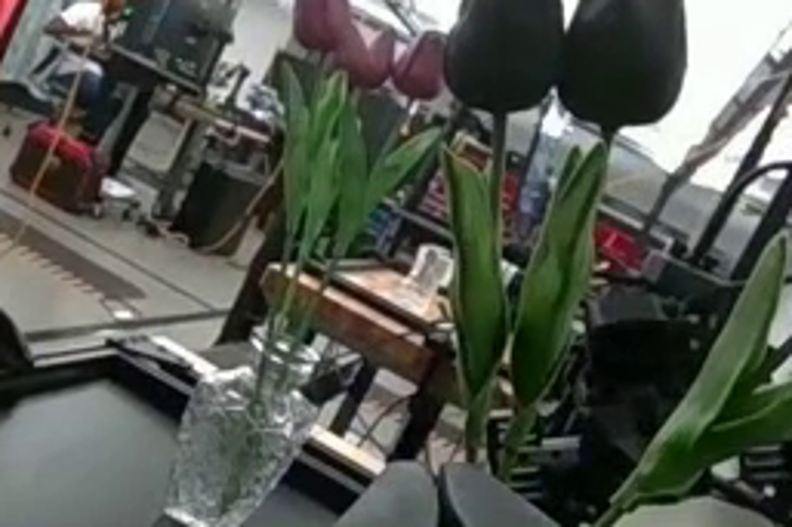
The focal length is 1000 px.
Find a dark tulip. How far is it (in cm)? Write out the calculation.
Location: (624, 75)
Endpoints: (564, 43), (684, 50)
Size in the image = √((684 − 564)² + (50 − 43)²) = 120 px
Actual size ≈ 3.5 cm
Depth = focal length × actual size ÷ size in the image = 1000 × 3.5 ÷ 120 = 29.2 cm
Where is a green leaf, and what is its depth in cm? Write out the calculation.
Location: (562, 257)
Endpoints: (519, 405), (598, 142)
Size in the image = √((598 − 519)² + (405 − 142)²) = 275 px
Actual size ≈ 8.5 cm
Depth = focal length × actual size ÷ size in the image = 1000 × 8.5 ÷ 275 = 30.9 cm
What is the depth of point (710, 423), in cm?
31.0
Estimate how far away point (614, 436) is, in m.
0.568
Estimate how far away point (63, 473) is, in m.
0.614
